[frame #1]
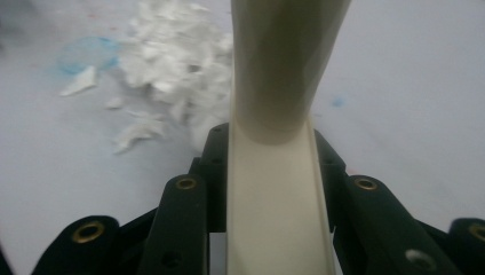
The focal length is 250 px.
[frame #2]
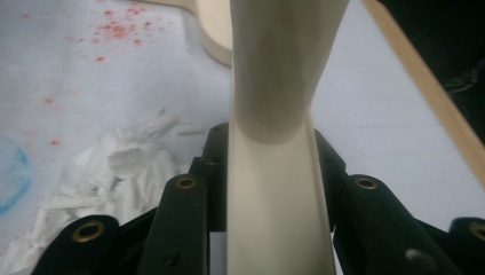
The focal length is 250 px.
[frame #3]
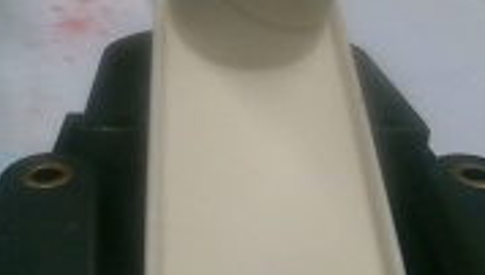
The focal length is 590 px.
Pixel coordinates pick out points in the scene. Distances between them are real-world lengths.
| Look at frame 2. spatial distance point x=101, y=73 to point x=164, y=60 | 46 mm |
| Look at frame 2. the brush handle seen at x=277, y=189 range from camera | 75 mm |
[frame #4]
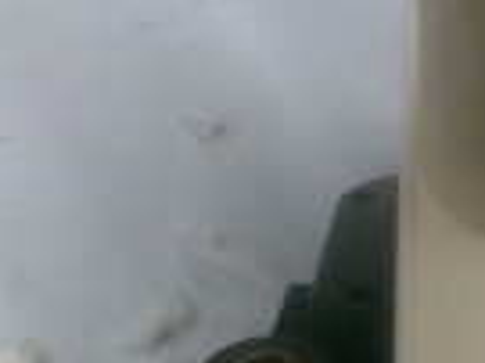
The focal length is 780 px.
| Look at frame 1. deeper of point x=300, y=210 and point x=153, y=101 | point x=153, y=101 |
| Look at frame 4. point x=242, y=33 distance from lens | 199 mm |
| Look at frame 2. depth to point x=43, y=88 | 152 mm |
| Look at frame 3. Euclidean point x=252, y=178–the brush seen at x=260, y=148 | 5 mm |
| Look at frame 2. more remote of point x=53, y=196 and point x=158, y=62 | point x=158, y=62 |
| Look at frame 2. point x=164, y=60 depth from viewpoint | 193 mm |
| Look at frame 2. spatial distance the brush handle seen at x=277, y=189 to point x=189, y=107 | 120 mm |
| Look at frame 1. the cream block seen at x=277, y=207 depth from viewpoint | 72 mm |
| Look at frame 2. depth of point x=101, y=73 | 170 mm |
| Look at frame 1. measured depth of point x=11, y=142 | 164 mm |
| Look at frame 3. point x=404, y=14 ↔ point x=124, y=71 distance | 370 mm |
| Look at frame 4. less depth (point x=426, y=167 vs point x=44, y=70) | point x=426, y=167 |
